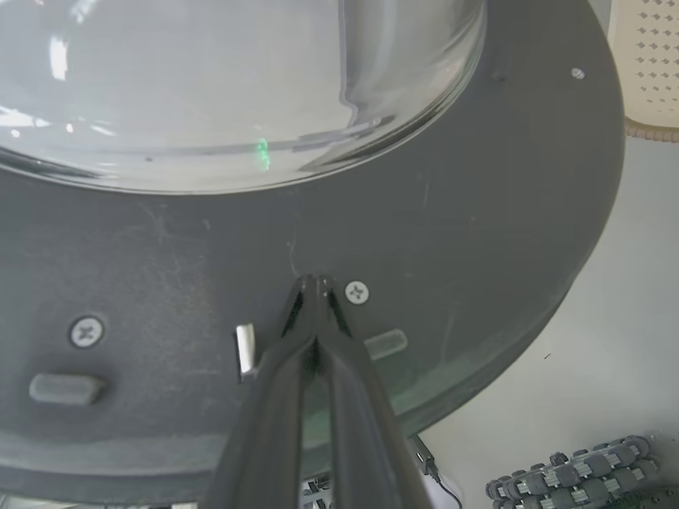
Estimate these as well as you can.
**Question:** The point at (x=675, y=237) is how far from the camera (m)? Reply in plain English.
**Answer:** Roughly 0.383 m.

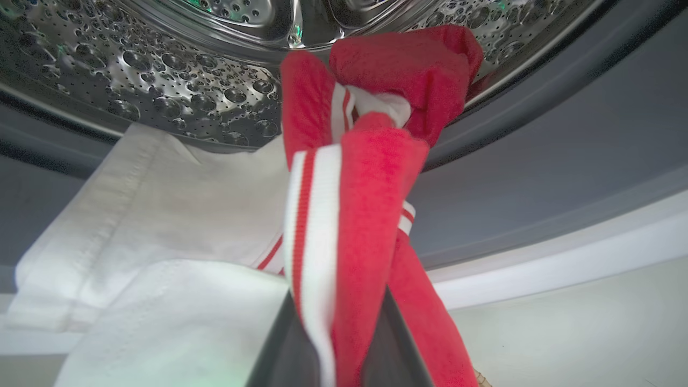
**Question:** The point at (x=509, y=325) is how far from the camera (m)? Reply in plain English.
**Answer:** Roughly 0.414 m.

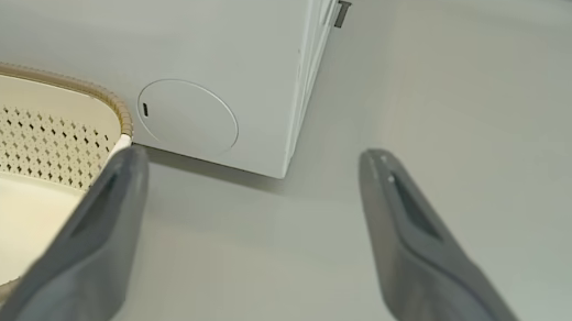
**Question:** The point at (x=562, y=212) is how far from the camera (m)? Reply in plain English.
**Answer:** Roughly 0.625 m.

